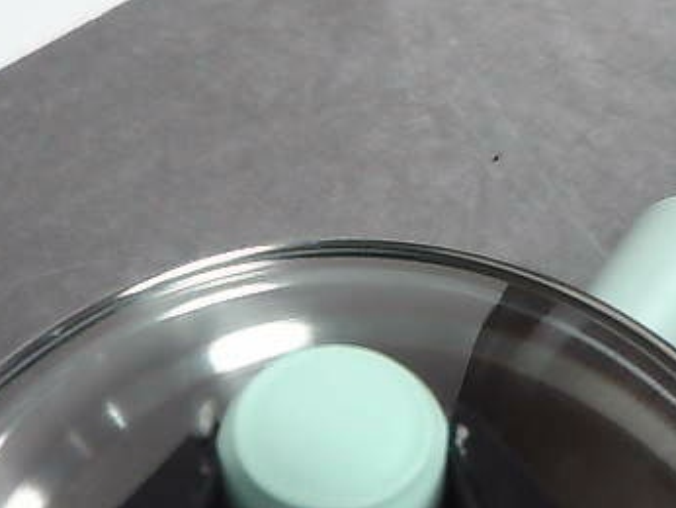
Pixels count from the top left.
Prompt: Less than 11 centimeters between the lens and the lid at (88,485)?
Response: No.

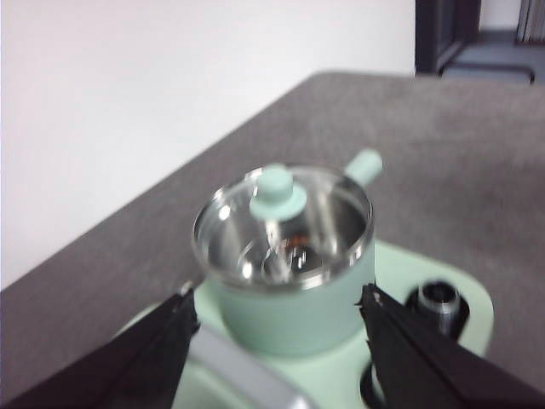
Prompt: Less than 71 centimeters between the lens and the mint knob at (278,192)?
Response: Yes.

